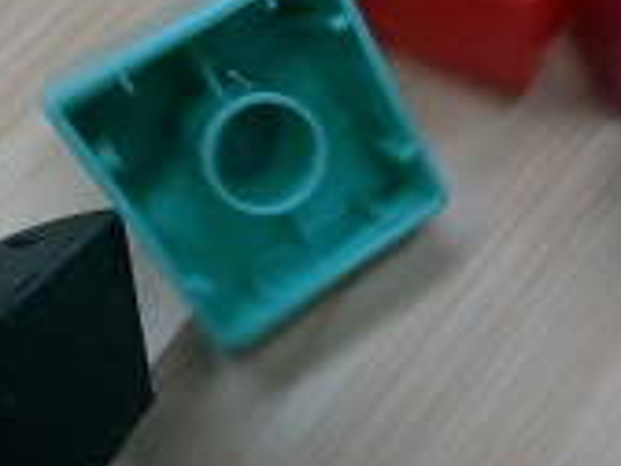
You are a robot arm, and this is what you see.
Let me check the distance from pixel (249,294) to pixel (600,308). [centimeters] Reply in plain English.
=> From pixel (249,294) to pixel (600,308) it is 4.3 centimetres.
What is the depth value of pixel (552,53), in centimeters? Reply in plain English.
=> Pixel (552,53) appears at a camera distance of 11.1 centimetres.
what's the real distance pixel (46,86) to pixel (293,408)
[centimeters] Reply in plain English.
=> Between pixel (46,86) and pixel (293,408), the distance is 5.9 centimetres.
